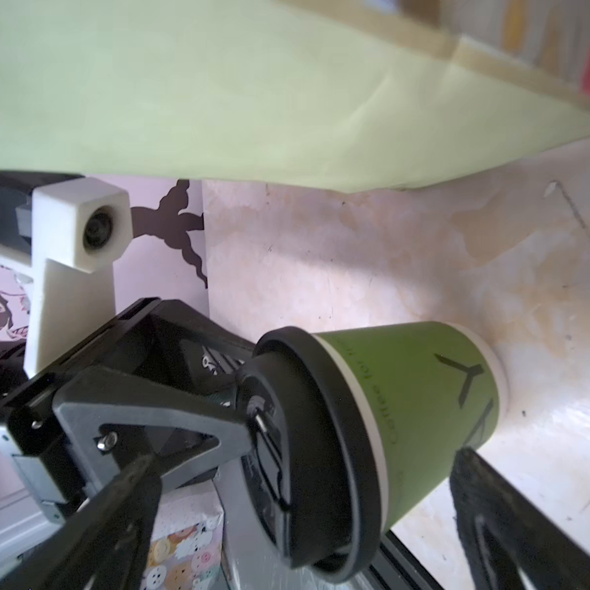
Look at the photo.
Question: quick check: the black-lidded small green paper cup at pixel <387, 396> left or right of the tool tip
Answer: right

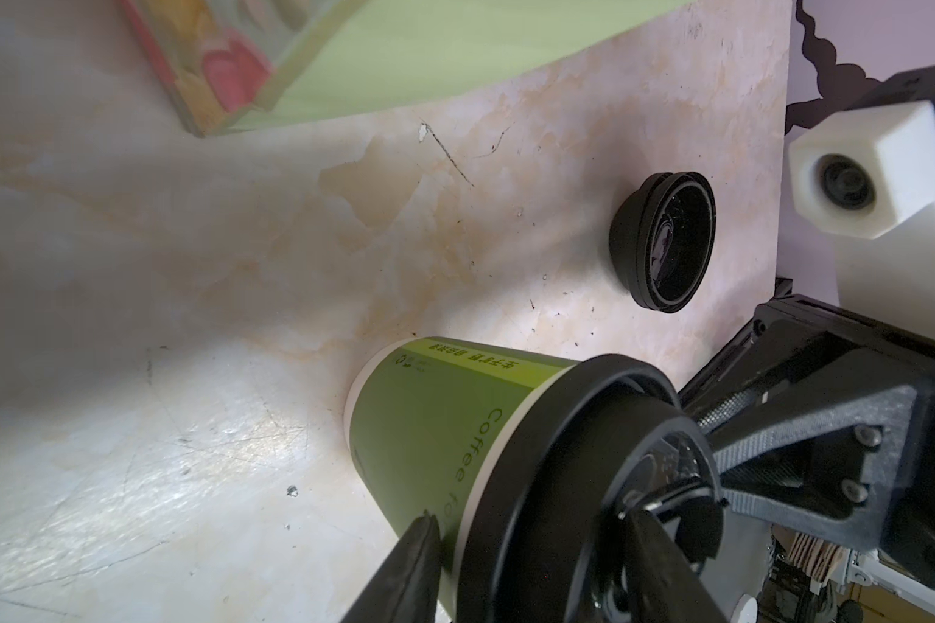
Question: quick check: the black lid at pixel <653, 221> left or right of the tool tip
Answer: right

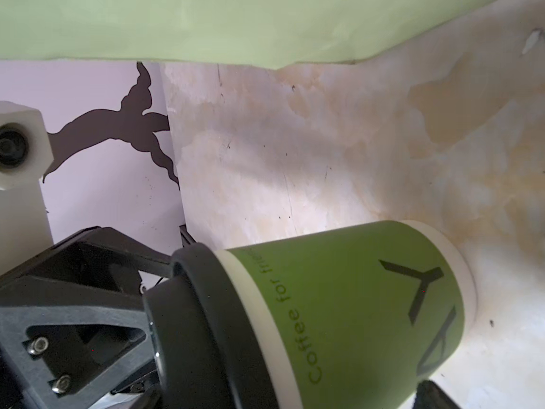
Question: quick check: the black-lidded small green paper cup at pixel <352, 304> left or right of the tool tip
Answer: right

